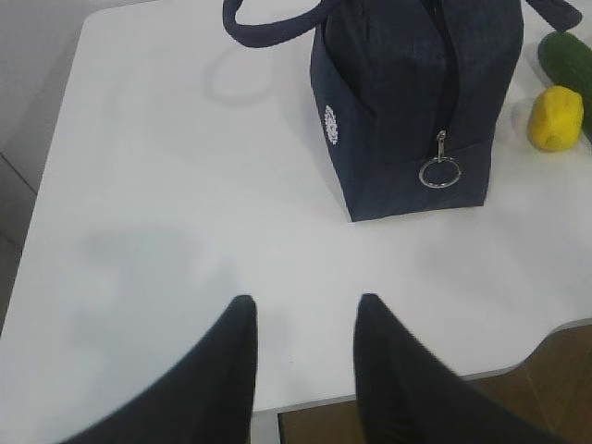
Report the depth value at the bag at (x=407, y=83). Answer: Around 322 mm.
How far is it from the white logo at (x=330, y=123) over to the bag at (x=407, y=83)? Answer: roughly 109 mm
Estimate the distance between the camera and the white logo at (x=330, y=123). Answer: I'd estimate 419 mm.
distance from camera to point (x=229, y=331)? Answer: Point (x=229, y=331) sits about 95 mm away.
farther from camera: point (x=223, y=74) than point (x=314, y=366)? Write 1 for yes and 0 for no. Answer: 1
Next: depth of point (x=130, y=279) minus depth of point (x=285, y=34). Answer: It's 79 mm deeper.
